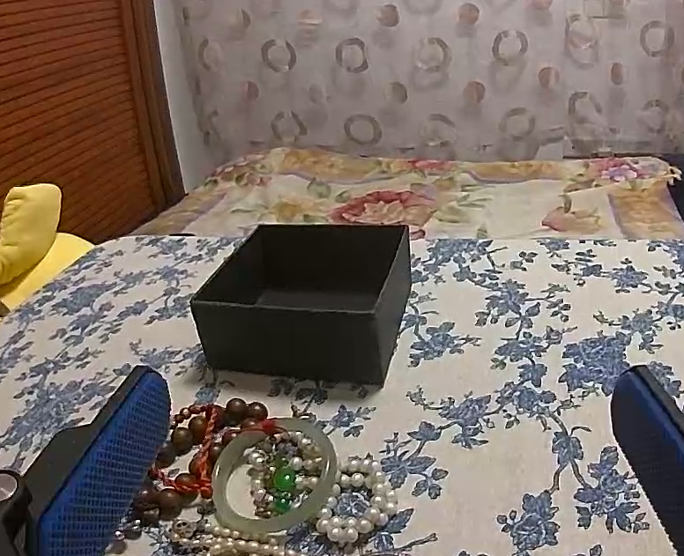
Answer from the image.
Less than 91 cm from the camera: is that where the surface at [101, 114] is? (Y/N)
N
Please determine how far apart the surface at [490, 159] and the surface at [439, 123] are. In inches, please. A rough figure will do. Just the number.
11
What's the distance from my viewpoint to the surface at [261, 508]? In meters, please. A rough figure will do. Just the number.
0.27
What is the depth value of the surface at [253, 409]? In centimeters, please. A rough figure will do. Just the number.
33
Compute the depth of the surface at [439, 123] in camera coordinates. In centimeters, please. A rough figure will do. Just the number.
218
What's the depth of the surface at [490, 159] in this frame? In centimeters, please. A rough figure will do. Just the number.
220
